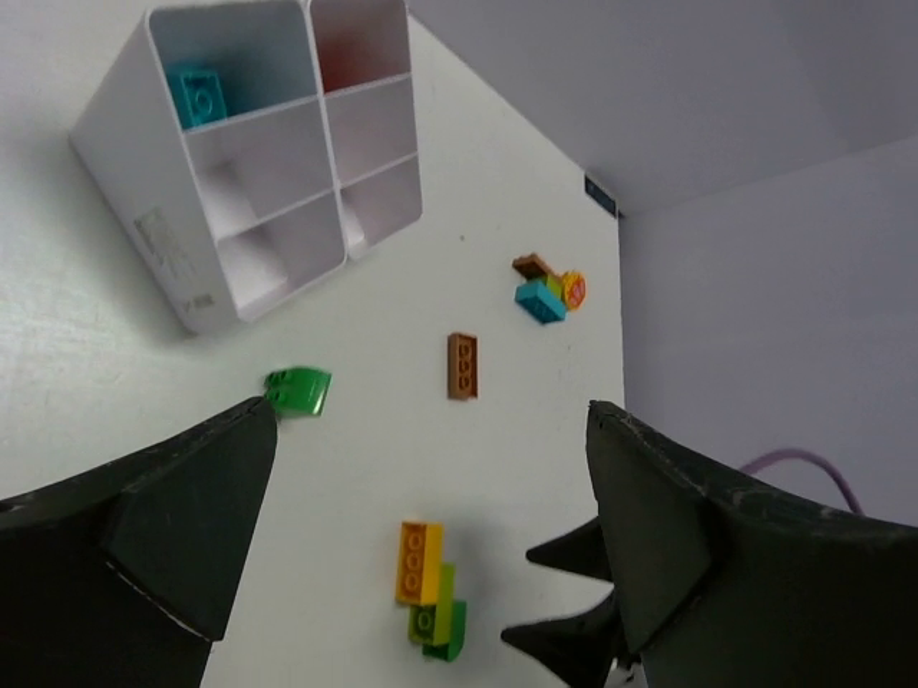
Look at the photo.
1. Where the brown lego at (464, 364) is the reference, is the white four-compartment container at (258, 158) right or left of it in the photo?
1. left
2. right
1
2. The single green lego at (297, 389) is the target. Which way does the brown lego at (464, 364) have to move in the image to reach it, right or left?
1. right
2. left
2
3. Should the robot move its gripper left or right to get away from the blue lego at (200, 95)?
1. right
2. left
1
